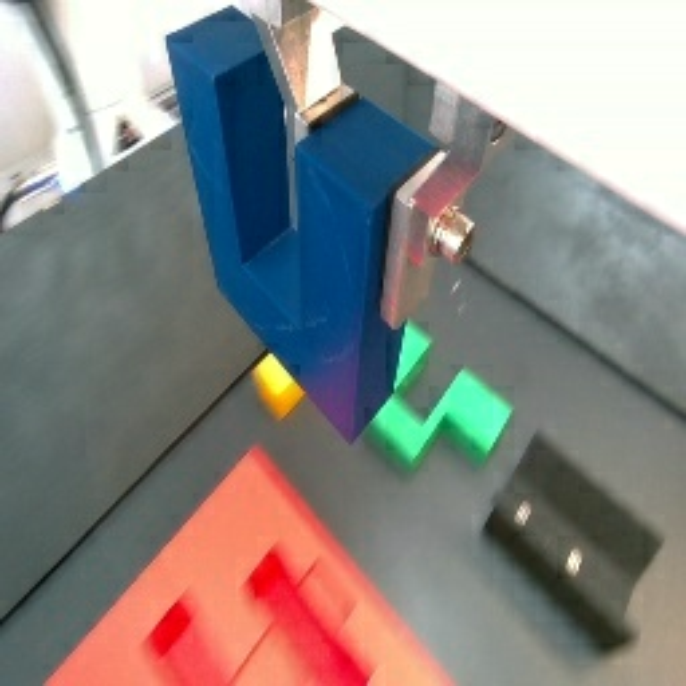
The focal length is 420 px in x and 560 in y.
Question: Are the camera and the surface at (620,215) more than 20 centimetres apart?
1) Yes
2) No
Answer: 1

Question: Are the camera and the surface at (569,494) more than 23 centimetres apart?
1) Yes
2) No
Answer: 1

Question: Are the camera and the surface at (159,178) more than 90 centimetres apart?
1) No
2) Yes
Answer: 1

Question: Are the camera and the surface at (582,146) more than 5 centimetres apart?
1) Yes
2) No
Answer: 1

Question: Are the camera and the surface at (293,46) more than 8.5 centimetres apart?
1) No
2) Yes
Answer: 2

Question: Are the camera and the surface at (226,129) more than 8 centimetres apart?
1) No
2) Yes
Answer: 2

